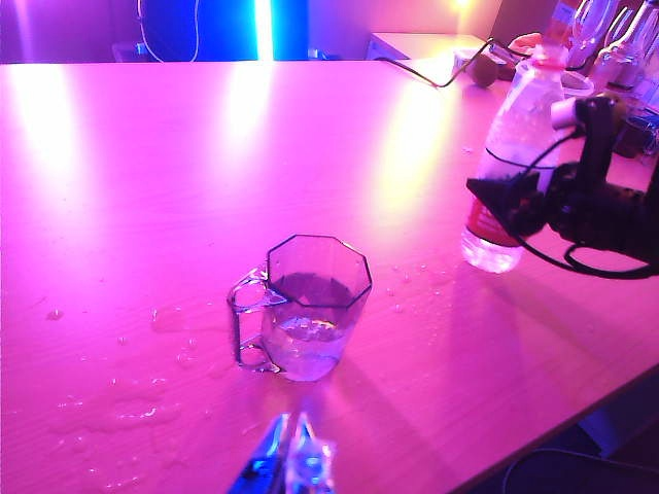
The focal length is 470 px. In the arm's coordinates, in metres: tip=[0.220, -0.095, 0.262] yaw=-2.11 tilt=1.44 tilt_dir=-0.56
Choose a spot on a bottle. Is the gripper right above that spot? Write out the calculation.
Bottle: at (520, 133)
Spot straight below the gripper: below the image
Error right in the image ≈ 0.186 m
Error up in the image ≈ 0.362 m
Image right, in the arm's axes = (cos(yaw), sin(yaw)) = (cos(-2.11), sin(-2.11)) = (-0.513, -0.858)
Image up, in the arm's axes = (-sin(yaw), cos(yaw)) = (0.858, -0.513)
Move = error right × image right + error up × image up = 0.186 × (-0.513, -0.858) + 0.362 × (0.858, -0.513) = (0.215, -0.345) m
New position = tip + move = (0.220, -0.095) + (0.215, -0.345) = (0.435, -0.440) m
Length of the move = √(0.215² + (-0.345)²) = 0.407 m
Lined up (within 0.02 m)? 0.407 ≥ 0.02, so no
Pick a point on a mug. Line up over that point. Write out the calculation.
Mug: at (310, 290)
Spot straight below the gripper: below the image
Error right in the image ≈ 0.008 m
Error up in the image ≈ 0.239 m
Image right, in the arm's axes = (cos(yaw), sin(yaw)) = (cos(-2.11), sin(-2.11)) = (-0.513, -0.858)
Image up, in the arm's axes = (-sin(yaw), cos(yaw)) = (0.858, -0.513)
Move = error right × image right + error up × image up = 0.008 × (-0.513, -0.858) + 0.239 × (0.858, -0.513) = (0.201, -0.129) m
New position = tip + move = (0.220, -0.095) + (0.201, -0.129) = (0.421, -0.224) m
Length of the move = √(0.201² + (-0.129)²) = 0.239 m
Already lined up (within 0.02 m)? 0.239 ≥ 0.02, so no
